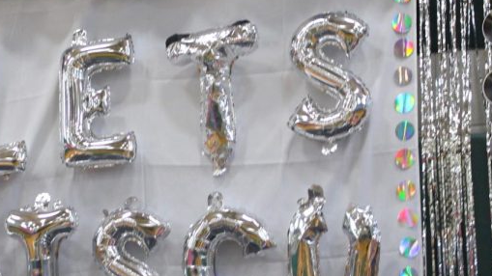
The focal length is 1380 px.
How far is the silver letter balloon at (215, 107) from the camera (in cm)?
297.7
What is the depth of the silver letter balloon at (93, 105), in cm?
305.5
